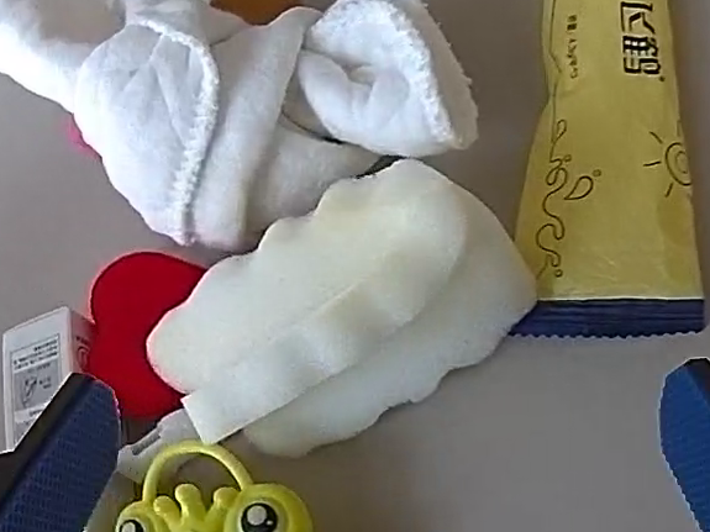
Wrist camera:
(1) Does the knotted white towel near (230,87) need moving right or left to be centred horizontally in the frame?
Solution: right
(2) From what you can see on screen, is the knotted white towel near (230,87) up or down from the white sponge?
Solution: up
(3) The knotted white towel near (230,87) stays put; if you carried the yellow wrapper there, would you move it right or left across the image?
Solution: left
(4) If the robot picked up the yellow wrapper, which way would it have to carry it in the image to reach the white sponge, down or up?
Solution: down
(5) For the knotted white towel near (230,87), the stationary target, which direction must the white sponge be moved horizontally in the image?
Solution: left
